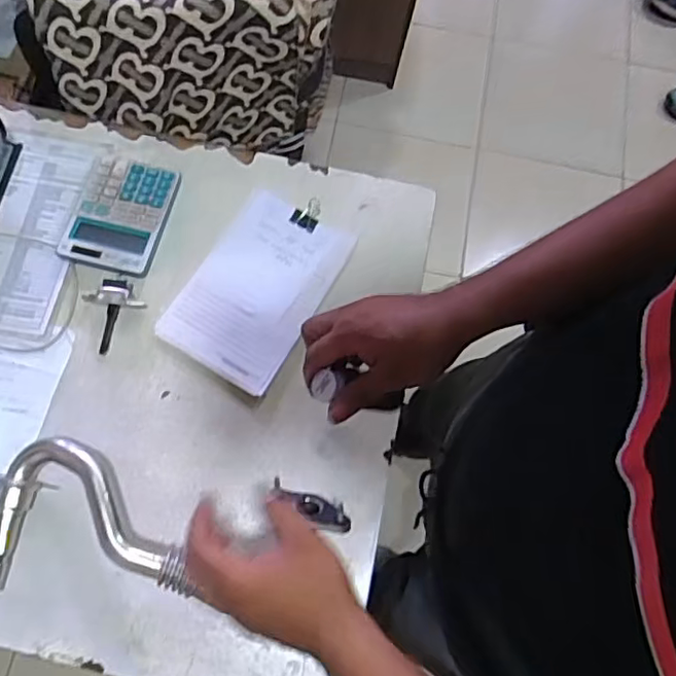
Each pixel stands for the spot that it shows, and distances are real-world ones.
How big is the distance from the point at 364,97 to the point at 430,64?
219mm

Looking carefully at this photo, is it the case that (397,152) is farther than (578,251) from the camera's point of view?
Yes

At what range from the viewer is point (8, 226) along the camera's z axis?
713 millimetres

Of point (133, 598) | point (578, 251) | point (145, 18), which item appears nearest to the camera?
point (578, 251)

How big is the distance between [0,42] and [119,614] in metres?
1.237

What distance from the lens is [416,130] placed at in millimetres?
1754

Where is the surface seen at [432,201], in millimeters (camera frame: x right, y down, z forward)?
(115, -169, 778)

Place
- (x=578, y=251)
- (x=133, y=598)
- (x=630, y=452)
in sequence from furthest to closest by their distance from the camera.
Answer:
(x=133, y=598)
(x=578, y=251)
(x=630, y=452)

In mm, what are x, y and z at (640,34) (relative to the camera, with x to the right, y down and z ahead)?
(837, -847, 1800)

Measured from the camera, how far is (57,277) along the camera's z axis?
698 mm

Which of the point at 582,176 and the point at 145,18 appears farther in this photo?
the point at 582,176

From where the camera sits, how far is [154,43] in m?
0.717

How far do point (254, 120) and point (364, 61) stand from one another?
921 millimetres

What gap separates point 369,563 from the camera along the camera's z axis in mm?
659

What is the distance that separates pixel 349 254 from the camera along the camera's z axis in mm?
738

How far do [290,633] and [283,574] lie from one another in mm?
43

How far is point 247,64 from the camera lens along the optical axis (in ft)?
2.572

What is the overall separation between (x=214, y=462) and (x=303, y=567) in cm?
23.0

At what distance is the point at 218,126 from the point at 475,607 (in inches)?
27.22

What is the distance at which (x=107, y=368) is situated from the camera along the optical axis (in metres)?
0.668

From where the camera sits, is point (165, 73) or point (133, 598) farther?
point (165, 73)

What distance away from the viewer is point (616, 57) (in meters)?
1.837

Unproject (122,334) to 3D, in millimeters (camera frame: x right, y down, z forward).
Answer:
(-244, -4, 683)
